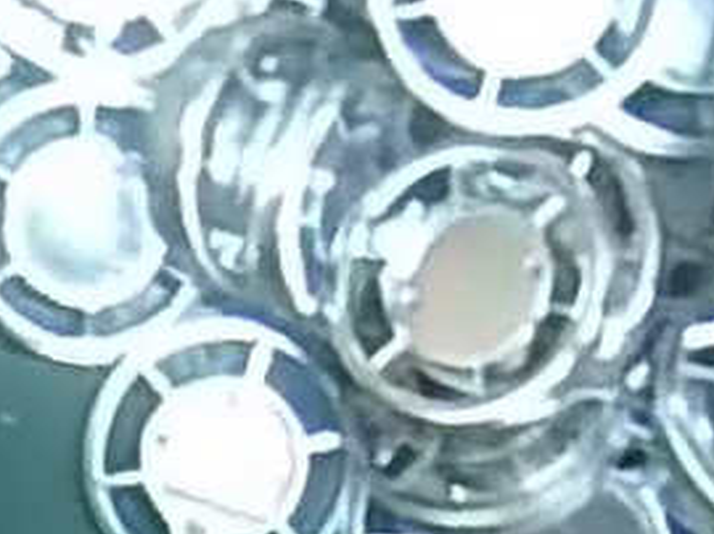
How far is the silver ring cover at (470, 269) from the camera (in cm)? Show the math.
Opposite edges: (333, 278), (613, 278)
Real span ≈ 3.8 cm
Apparent span = 613 - 333 = 280 px
Focal length ≈ 2120 px
Distance from the camera = focal length · real span / apparent span = 2120 · 3.8 / 280 = 28.8 cm
